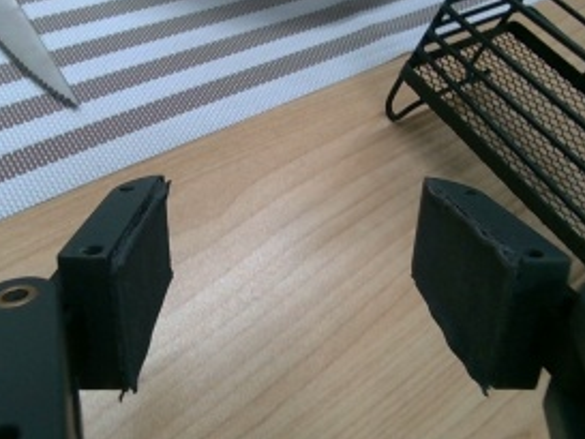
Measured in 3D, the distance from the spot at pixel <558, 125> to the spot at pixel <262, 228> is 0.179 meters.
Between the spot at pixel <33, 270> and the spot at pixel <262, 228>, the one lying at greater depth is the spot at pixel <262, 228>.
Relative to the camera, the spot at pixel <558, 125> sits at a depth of 0.254 meters.
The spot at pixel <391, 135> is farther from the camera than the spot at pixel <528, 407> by 0.051 meters.
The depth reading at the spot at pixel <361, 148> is 0.209 meters.
